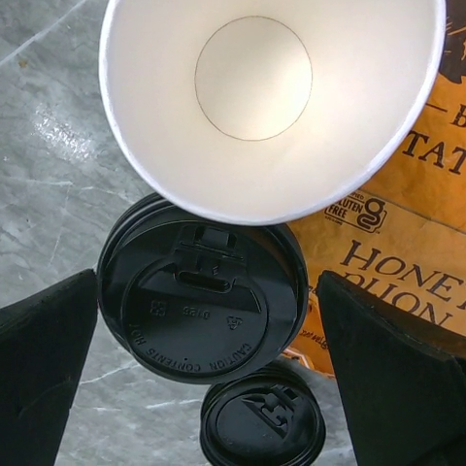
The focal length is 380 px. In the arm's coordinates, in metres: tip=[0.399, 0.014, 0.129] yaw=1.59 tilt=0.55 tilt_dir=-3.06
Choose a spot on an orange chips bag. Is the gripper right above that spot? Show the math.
Orange chips bag: at (417, 244)
Going straight down, the gripper lands at: (207, 278)
Offset right in the image ≈ 0.116 m
Offset up in the image ≈ -0.012 m (as if seen from straight overhead; perspective puts the point's pixel above the landing spot)
Image right, in the arm's axes = (cos(yaw), sin(yaw)) = (cos(1.59), sin(1.59)) = (-0.019, 1.000)
Image up, in the arm's axes = (-sin(yaw), cos(yaw)) = (-1.000, -0.019)
Move = offset right · image right + offset up · image up = 0.116 · (-0.019, 1.000) + (-0.012) · (-1.000, -0.019) = (0.010, 0.116) m
Goal = tip + move = (0.399, 0.014) + (0.010, 0.116) = (0.409, 0.130) m
Length of the move = √(0.010² + 0.116²) = 0.116 m
Lined up (within 0.02 m)? 0.116 ≥ 0.02, so no
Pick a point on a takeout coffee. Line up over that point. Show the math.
Takeout coffee: at (205, 302)
Going straight down, the gripper lands at: (207, 278)
Offset right in the image ≈ -0.001 m
Offset up in the image ≈ -0.011 m
Image right, in the arm's axes = (cos(yaw), sin(yaw)) = (cos(1.59), sin(1.59)) = (-0.019, 1.000)
Image up, in the arm's axes = (-sin(yaw), cos(yaw)) = (-1.000, -0.019)
Move = offset right · image right + offset up · image up = -0.001 · (-0.019, 1.000) + (-0.011) · (-1.000, -0.019) = (0.011, -0.001) m
Goal = tip + move = (0.399, 0.014) + (0.011, -0.001) = (0.410, 0.013) m
Length of the move = √(0.011² + (-0.001)²) = 0.011 m
Already lined up (within 0.02 m)? 0.011 < 0.02, so yes
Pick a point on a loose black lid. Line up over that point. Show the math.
Loose black lid: at (262, 427)
Going straight down, the gripper lands at: (207, 278)
Offset right in the image ≈ 0.033 m
Offset up in the image ≈ -0.170 m
Image right, in the arm's axes = (cos(yaw), sin(yaw)) = (cos(1.59), sin(1.59)) = (-0.019, 1.000)
Image up, in the arm's axes = (-sin(yaw), cos(yaw)) = (-1.000, -0.019)
Move = offset right · image right + offset up · image up = 0.033 · (-0.019, 1.000) + (-0.170) · (-1.000, -0.019) = (0.169, 0.036) m
Goal = tip + move = (0.399, 0.014) + (0.169, 0.036) = (0.568, 0.050) m
Length of the move = √(0.169² + 0.036²) = 0.173 m
Already lined up (within 0.02 m)? 0.173 ≥ 0.02, so no
